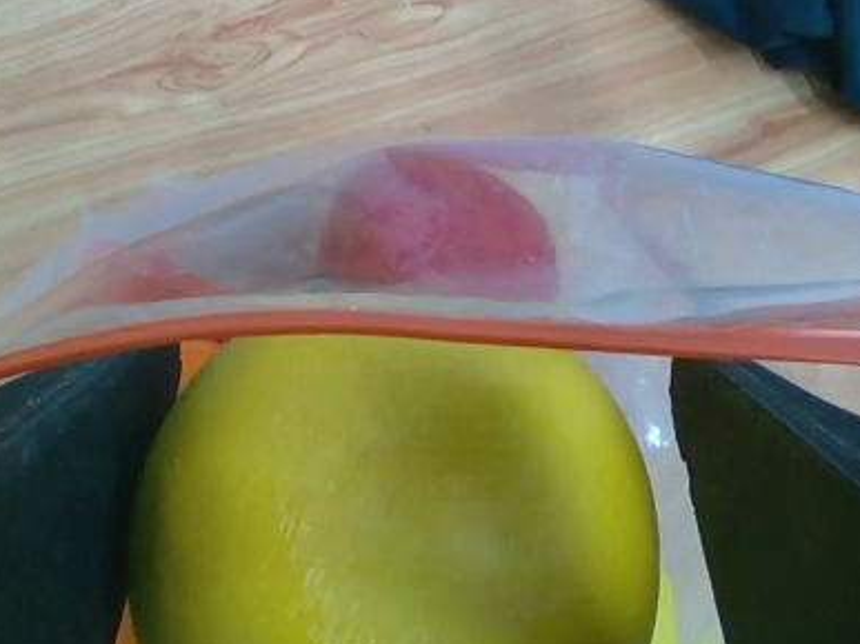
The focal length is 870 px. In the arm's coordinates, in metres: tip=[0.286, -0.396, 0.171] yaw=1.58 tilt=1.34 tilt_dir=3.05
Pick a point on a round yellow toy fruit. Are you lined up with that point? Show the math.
Round yellow toy fruit: at (396, 562)
Spot straight below the gripper: (241, 485)
Offset right in the image ≈ -0.013 m, ignoring height (the point only appears right of the landing spot because of the viewpoint)
Offset up in the image ≈ -0.038 m
Image right, in the arm's axes = (cos(yaw), sin(yaw)) = (cos(1.58), sin(1.58)) = (-0.009, 1.000)
Image up, in the arm's axes = (-sin(yaw), cos(yaw)) = (-1.000, -0.009)
Move = offset right × image right + offset up × image up = -0.013 × (-0.009, 1.000) + (-0.038) × (-1.000, -0.009) = (0.038, -0.013) m
Target = tip + move = (0.286, -0.396) + (0.038, -0.013) = (0.324, -0.409) m
Length of the move = √(0.038² + (-0.013)²) = 0.040 m
Lined up (within 0.02 m)? 0.040 ≥ 0.02, so no
